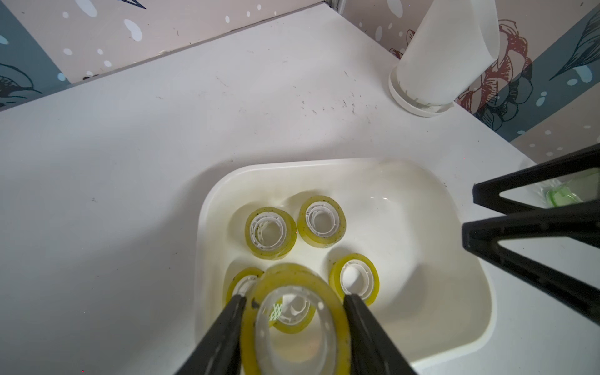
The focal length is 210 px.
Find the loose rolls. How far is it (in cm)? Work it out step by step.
Location: (271, 232)
Edges: (244, 233), (296, 233)
Apparent size = 296 − 244 = 52 px
Real size ≈ 5.1 cm
Depth = focal length × real size / apparent size = 210 × 5.1 / 52 = 20.6 cm
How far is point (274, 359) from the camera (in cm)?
8.1
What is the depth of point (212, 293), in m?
0.166
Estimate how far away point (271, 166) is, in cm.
20.1
